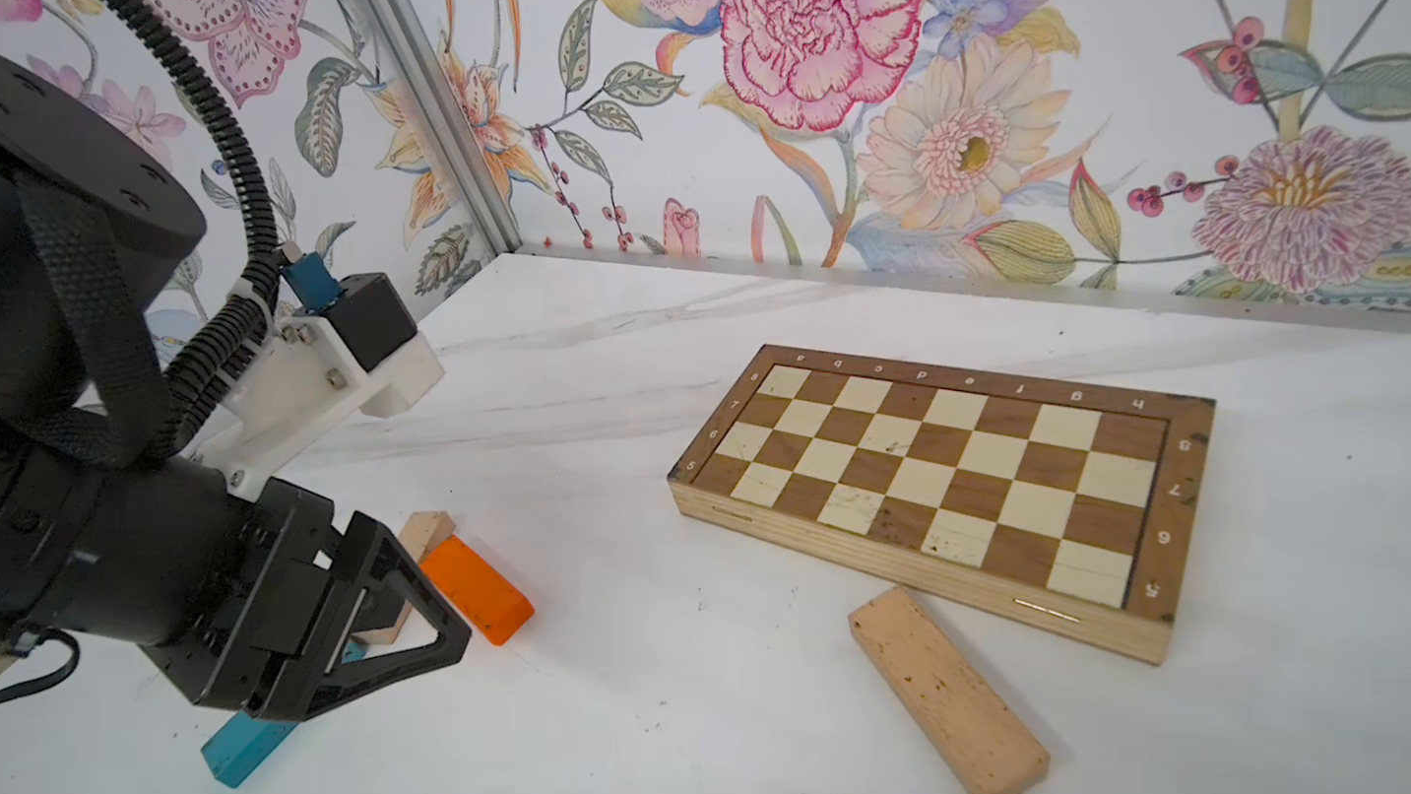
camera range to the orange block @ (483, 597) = 386 millimetres
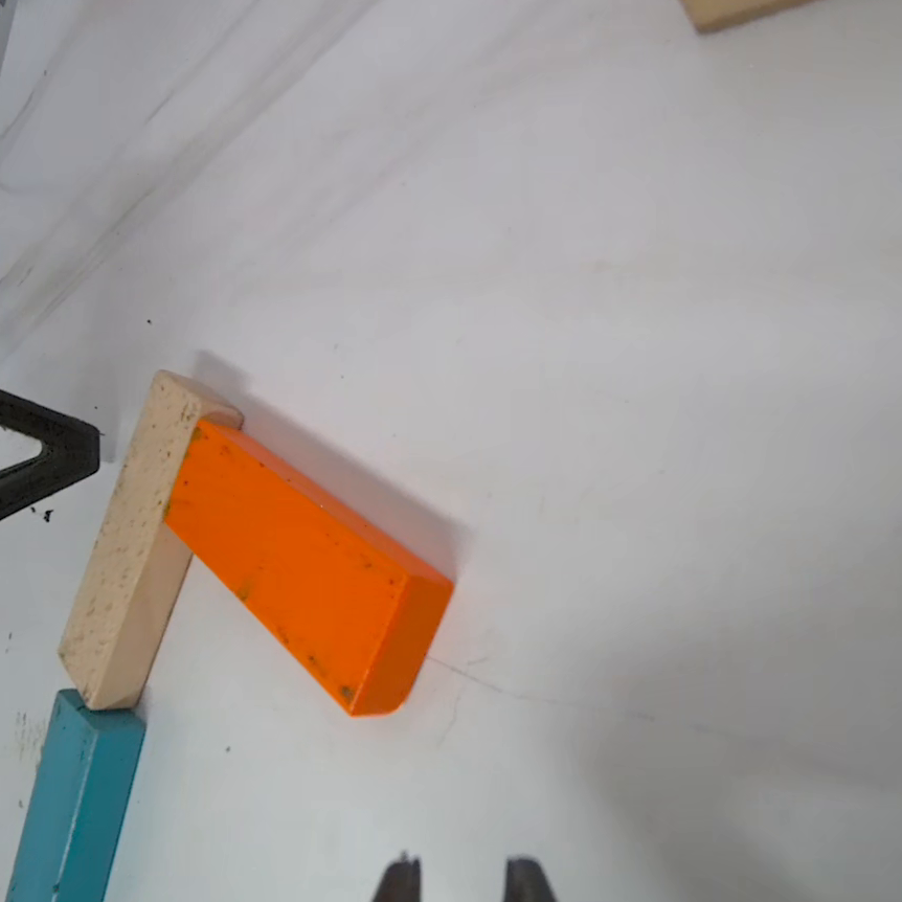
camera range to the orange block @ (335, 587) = 140 millimetres
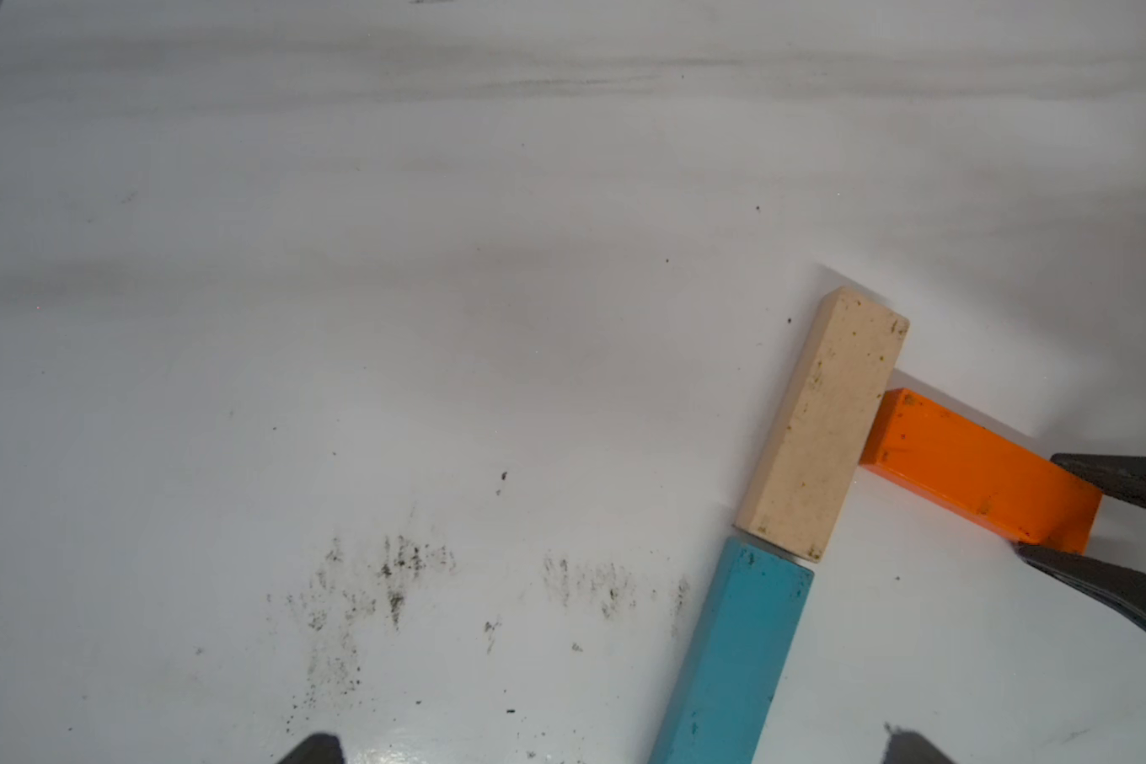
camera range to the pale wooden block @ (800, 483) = 195 millimetres
